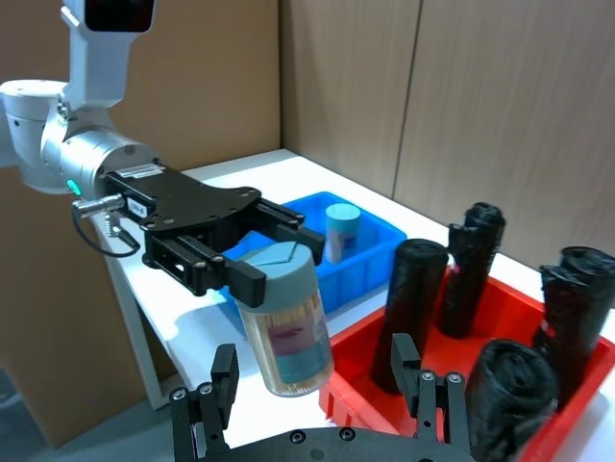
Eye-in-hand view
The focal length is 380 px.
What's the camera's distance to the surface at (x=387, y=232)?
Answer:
52.8 centimeters.
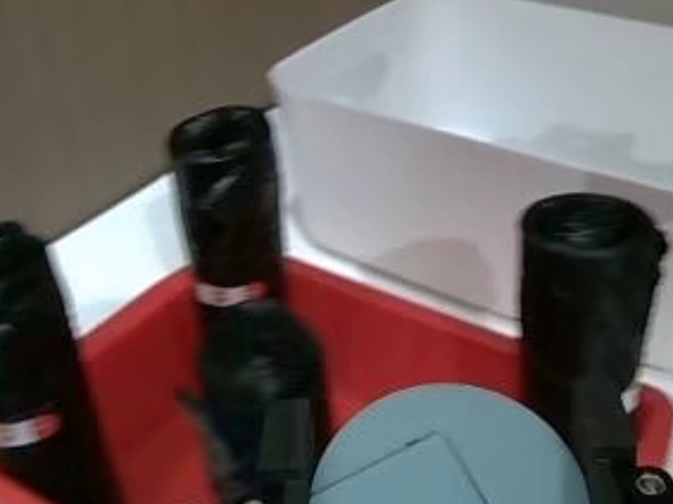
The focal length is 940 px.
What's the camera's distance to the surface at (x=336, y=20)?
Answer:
80.9 centimeters.
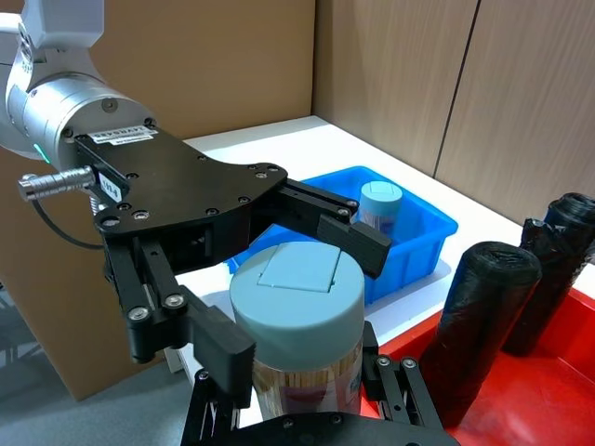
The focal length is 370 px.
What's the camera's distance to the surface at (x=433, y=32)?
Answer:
57.2 centimeters.
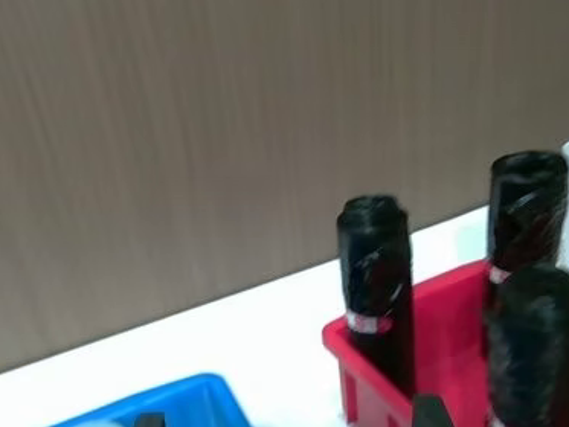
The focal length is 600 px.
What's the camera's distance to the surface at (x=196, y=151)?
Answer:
51.1 centimeters.
